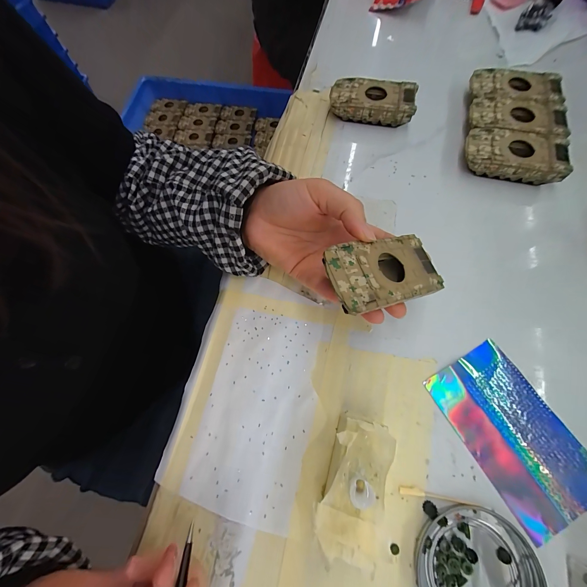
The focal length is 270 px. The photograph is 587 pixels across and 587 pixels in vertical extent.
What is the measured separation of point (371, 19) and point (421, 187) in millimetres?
332

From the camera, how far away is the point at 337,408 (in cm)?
22.3

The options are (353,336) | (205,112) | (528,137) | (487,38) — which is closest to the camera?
(353,336)

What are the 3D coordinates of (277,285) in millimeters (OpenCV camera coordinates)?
(-15, -7, 261)

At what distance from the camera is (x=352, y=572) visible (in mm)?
186

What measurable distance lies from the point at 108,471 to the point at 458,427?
422mm

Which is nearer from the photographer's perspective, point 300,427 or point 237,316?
point 300,427

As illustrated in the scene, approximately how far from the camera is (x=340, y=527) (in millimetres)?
169

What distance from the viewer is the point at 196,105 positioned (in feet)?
2.432

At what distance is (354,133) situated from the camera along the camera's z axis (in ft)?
1.093

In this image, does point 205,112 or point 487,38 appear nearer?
point 487,38

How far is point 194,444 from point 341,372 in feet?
0.427

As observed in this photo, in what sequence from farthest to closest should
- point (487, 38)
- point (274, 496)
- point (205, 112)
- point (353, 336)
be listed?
point (205, 112) → point (487, 38) → point (353, 336) → point (274, 496)

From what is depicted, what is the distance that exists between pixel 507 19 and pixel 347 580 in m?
0.674

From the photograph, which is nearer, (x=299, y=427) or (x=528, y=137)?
(x=299, y=427)

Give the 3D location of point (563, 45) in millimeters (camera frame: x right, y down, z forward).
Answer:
(361, -332, 368)

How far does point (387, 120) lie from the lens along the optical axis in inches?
12.62

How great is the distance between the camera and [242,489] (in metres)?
0.206

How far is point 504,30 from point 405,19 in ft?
0.455

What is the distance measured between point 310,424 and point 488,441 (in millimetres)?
137

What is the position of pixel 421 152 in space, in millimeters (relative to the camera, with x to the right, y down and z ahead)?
(143, -157, 307)

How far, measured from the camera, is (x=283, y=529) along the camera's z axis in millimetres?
196

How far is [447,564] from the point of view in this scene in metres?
0.187
